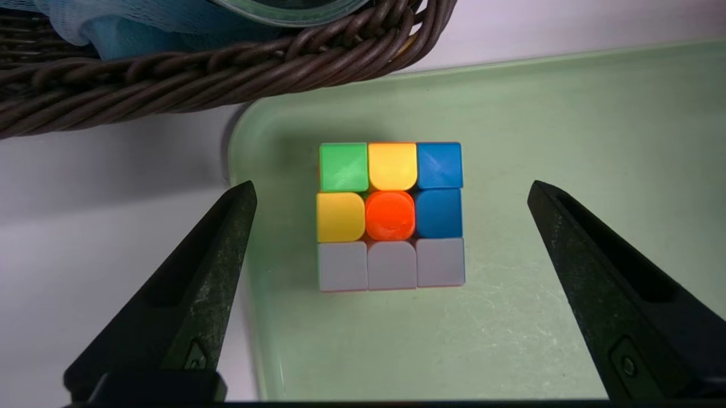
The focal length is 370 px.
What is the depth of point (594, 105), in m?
0.207
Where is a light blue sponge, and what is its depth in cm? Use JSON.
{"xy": [114, 28], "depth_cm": 12.3}
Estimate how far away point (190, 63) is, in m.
0.103
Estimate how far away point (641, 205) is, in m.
0.206
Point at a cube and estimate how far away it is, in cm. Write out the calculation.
Location: (391, 215)
Opposite edges: (365, 216), (415, 216)
Span in pixels = 415 − 365 = 50 px
Actual span ≈ 1.9 cm
Depth = focal length × actual span / span in pixels = 370 × 1.9 / 50 = 14.1 cm
